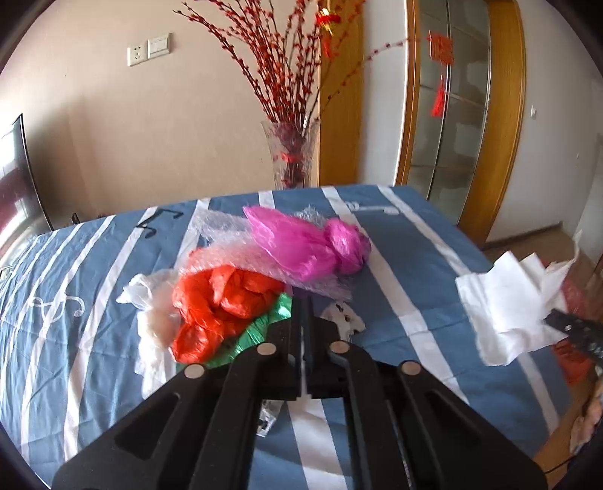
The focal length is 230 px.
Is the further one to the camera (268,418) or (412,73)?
(412,73)

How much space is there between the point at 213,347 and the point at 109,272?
0.254m

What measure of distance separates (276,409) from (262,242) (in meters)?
0.154

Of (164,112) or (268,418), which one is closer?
(268,418)

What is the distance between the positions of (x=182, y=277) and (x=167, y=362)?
9.4 cm

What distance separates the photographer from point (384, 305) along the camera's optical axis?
24.1 centimetres

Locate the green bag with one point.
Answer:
[264, 327]

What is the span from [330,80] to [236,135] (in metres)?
0.378

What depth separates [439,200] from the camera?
1427 millimetres

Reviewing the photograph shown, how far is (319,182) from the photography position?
2.868ft

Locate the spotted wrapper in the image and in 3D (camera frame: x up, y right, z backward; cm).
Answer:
(344, 315), at (-6.9, 4.5, -22.5)

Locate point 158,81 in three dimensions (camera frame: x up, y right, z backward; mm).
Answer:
(558, -479, -520)

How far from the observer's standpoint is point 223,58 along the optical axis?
53.4cm

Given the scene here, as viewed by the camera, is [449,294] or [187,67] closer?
[449,294]

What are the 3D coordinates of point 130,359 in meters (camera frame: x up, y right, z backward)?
(-0.119, -0.179, -0.173)

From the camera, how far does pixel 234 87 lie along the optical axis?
610 millimetres

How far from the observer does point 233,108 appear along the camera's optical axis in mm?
656

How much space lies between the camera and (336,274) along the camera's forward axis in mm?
255

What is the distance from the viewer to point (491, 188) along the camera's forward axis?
116.9 cm
